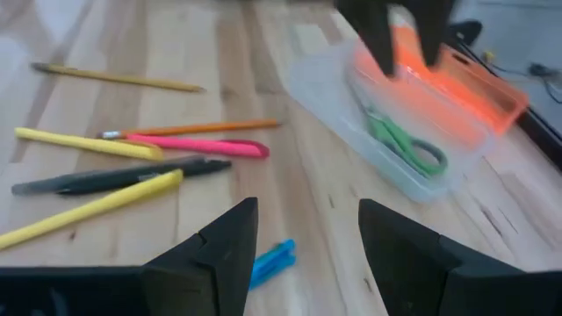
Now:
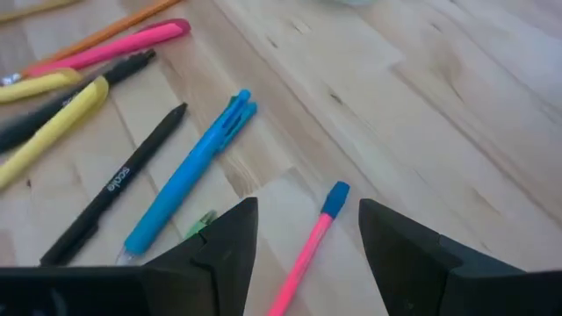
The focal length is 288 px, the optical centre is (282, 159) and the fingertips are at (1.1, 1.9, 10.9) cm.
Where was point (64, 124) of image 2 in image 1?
[132, 195]
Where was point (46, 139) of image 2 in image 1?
[112, 202]
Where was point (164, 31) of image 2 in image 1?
[245, 149]
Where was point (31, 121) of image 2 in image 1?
[108, 179]
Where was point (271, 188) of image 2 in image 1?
out of view
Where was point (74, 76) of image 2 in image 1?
[157, 154]
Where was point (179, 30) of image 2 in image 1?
[258, 153]
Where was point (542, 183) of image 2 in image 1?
out of view
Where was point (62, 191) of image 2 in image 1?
[95, 258]
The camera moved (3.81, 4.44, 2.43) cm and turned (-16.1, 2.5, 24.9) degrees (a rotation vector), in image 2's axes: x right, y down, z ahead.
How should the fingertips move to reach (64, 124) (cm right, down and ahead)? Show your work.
Same point in image 1: (132, 195)
Lens distortion: small
Corrected for the turn = (132, 195) rotated by (16.1, -2.5, -24.9) degrees = (132, 179)
Shift in x = 132 − 64 = 68 px
Pixels from centre = 132 − 282 = -150 px
Depth = (focal length × move right − pixels from centre × move ahead) / shift = (288 × 3.81 − (-150) × 2.43) / 68 = (1097.28 − (-364.5)) / 68 = 1461.78 / 68 = 21.5 cm
Right of the camera ≈ -16.5 cm
Down from the camera ≈ -2.7 cm
From the fingertips = (right, down, depth) − fingertips = (-16.5, -2.7, 21.5) − (1.1, 1.9, 10.9) = (-17.6, -4.6, 10.6) cm
Between the fingers? no
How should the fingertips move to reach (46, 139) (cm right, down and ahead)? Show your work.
Same point in image 1: (112, 202)
Lens distortion: small
Corrected for the turn = (112, 202) rotated by (16.1, -2.5, -24.9) degrees = (118, 193)
Shift in x = 118 − 46 = 72 px
Pixels from centre = 118 − 282 = -164 px
Depth = (focal length × move right − pixels from centre × move ahead) / shift = (288 × 3.81 − (-164) × 2.43) / 72 = (1097.28 − (-398.52)) / 72 = 1495.8 / 72 = 20.8 cm
Right of the camera ≈ -17.3 cm
Down from the camera ≈ -1.5 cm
From the fingertips = (right, down, depth) − fingertips = (-17.3, -1.5, 20.8) − (1.1, 1.9, 10.9) = (-18.4, -3.4, 9.9) cm
Between the fingers? no
